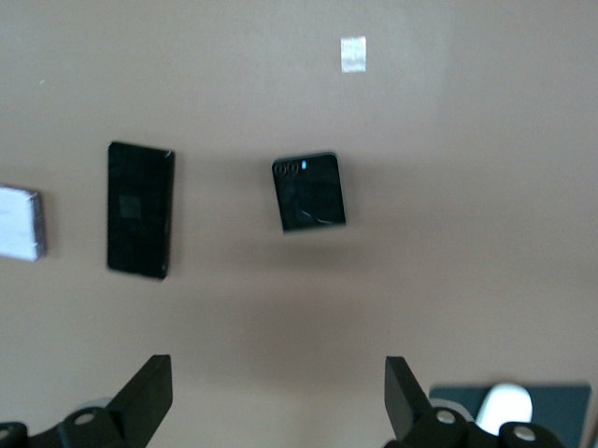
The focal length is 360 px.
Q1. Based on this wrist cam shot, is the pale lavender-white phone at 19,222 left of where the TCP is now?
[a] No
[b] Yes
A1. b

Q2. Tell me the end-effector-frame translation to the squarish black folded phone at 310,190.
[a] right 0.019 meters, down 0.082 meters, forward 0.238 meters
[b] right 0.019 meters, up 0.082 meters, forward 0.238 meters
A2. b

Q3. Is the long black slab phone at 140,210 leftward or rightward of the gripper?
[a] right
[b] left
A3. b

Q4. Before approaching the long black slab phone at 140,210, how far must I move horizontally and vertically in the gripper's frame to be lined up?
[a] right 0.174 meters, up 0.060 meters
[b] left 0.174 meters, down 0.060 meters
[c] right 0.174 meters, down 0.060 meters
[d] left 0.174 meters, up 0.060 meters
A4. d

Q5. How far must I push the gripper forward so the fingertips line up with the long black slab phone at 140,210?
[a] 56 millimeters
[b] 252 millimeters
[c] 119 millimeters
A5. b

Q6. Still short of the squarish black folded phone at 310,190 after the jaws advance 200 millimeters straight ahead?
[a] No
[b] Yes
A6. b

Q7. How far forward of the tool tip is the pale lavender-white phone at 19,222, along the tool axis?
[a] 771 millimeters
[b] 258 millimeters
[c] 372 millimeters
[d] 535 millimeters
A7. b

